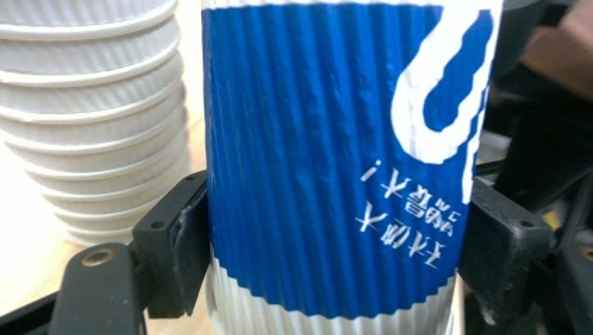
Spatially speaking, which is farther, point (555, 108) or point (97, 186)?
point (555, 108)

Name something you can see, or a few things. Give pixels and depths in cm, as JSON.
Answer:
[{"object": "cup", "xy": [329, 161], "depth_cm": 5.1}]

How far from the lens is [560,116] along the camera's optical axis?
304 millimetres

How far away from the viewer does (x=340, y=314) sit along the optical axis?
59 millimetres

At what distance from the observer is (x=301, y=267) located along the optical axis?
57 millimetres

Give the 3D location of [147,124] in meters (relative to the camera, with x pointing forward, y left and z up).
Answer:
(0.124, 0.061, 0.018)

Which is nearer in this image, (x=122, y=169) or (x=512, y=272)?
(x=512, y=272)

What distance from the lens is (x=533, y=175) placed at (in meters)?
0.35

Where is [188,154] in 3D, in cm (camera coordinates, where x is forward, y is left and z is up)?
(17.5, 6.3, 0.8)

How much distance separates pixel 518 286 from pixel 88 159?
14.2 cm

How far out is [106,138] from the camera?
11.4 cm

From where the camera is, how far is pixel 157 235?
6.2cm

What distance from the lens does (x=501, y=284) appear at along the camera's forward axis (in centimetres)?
6.4

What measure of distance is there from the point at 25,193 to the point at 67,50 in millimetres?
137

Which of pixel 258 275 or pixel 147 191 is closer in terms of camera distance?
pixel 258 275

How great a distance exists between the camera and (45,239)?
16.3 cm

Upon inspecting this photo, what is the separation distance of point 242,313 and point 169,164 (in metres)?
0.11
